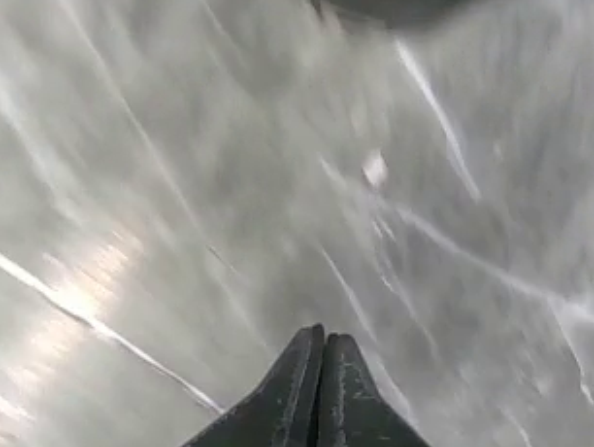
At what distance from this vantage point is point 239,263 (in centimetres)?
22.7

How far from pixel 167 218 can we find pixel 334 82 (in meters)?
0.06

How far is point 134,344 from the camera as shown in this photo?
0.23 metres

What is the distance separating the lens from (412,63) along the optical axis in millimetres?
228

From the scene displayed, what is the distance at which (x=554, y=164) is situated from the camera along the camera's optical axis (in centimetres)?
23.0

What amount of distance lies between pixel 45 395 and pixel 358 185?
0.361ft

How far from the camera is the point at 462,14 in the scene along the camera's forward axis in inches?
9.03

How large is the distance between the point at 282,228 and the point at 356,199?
24 millimetres

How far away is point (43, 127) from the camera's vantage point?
22.5 cm

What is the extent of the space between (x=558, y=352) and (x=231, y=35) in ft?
0.45

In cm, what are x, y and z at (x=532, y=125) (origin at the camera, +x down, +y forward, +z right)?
(-3.0, 23.0, 7.3)

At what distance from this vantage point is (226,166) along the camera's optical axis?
0.23 meters

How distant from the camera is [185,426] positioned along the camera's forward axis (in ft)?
0.74

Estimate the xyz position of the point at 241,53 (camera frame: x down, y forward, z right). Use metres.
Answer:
(-0.050, 0.227, -0.016)

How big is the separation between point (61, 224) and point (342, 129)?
86 mm

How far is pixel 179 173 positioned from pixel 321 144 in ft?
0.14

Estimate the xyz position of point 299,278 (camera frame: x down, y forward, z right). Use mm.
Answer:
(17, 227, 1)

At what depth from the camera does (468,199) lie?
0.752 feet
